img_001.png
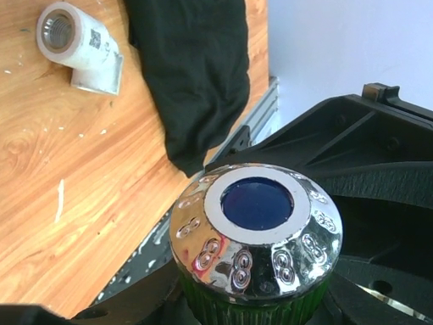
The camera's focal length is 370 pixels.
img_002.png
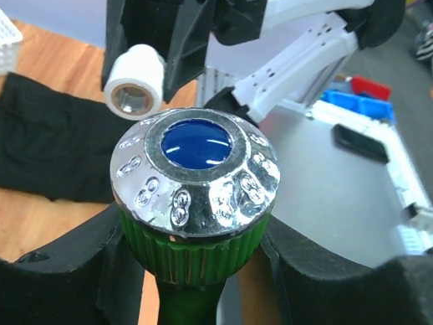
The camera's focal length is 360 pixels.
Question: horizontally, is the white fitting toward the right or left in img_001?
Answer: left

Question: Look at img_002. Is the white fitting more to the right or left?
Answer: left

